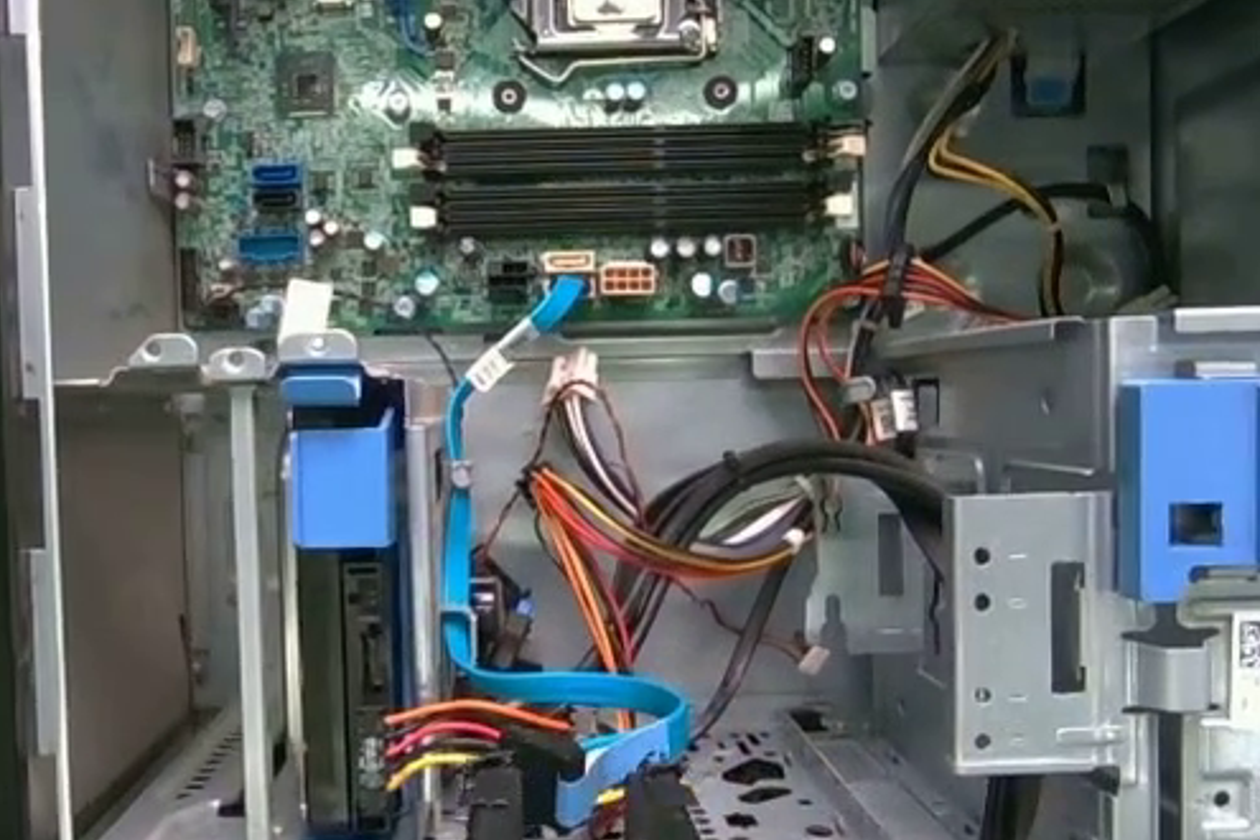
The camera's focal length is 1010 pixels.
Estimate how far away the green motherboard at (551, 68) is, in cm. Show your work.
True span ≈ 24.7 cm
Endpoints: (174, 68), (861, 68)
Apparent span = 861 − 174 = 687 px
Distance = focal length × true span ÷ apparent span = 1010 × 24.7 ÷ 687 = 36.3 cm
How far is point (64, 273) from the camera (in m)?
0.277
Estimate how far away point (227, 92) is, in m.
0.363
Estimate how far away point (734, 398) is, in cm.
37.2
